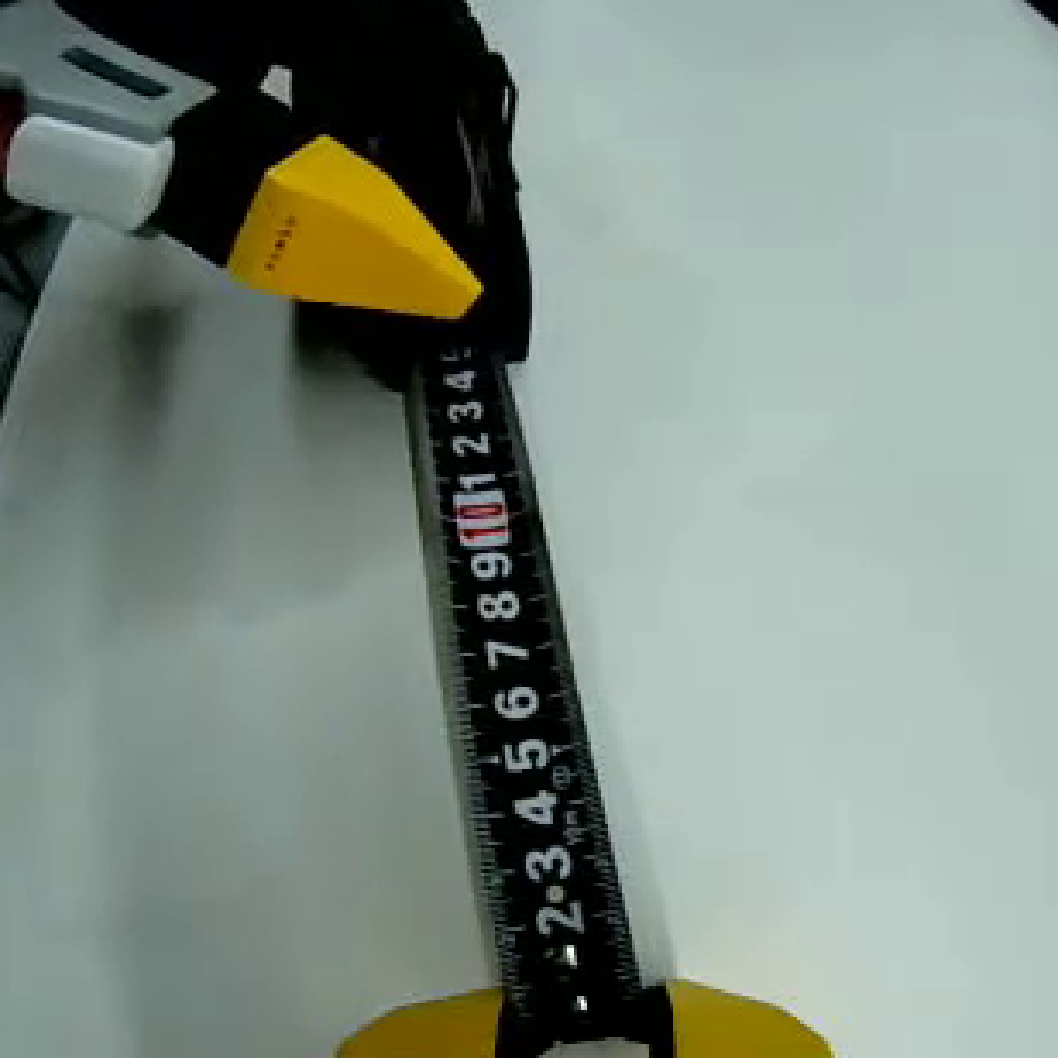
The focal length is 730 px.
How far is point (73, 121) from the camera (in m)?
0.085
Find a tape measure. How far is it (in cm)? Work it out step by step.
Location: (544, 850)
Edge pixels: (452, 710), (576, 683)
Size in pixels = sqrt((576 - 452)**2 + (710 - 683)**2) = 127 px
Real size ~ 2.2 cm
Distance = focal length * real size / size in pixels = 730 * 2.2 / 127 = 12.6 cm
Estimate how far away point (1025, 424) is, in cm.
16.3
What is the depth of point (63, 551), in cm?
17.0
